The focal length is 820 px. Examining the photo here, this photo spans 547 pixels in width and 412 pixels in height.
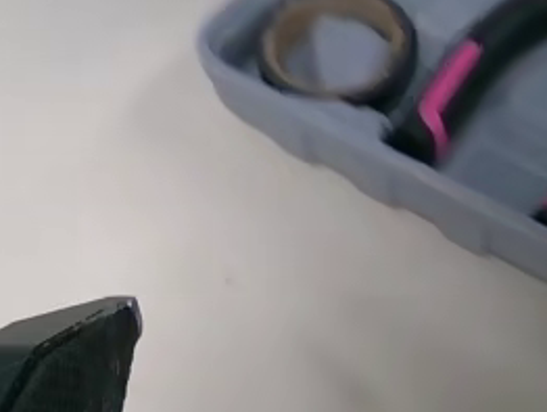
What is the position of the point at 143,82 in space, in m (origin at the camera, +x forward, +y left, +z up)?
(0.233, 0.035, 0.034)

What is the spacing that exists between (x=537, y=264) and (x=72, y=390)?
0.399ft

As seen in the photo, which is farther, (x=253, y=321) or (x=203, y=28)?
(x=203, y=28)

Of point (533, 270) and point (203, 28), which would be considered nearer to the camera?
point (533, 270)

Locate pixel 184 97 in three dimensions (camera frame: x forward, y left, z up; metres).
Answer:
(0.228, 0.023, 0.029)

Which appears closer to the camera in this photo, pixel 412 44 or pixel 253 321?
pixel 253 321

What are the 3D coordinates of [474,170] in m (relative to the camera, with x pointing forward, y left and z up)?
(0.193, -0.048, 0.008)

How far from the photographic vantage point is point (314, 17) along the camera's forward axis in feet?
0.747

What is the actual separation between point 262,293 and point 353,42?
0.075 metres

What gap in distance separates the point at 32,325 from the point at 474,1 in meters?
0.175

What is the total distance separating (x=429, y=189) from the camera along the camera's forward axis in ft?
0.594

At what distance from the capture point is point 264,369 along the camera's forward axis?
0.577 feet

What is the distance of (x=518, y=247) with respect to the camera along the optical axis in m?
0.174

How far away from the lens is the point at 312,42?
222 millimetres

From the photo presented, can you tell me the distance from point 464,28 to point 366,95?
0.127ft

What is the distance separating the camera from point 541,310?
0.572ft

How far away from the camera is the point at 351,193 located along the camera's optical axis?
20.1 centimetres

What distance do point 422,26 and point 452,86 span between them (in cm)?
3.4

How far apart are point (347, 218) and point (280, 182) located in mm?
20

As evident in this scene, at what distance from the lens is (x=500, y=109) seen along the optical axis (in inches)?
8.03

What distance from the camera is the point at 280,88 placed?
0.210 metres
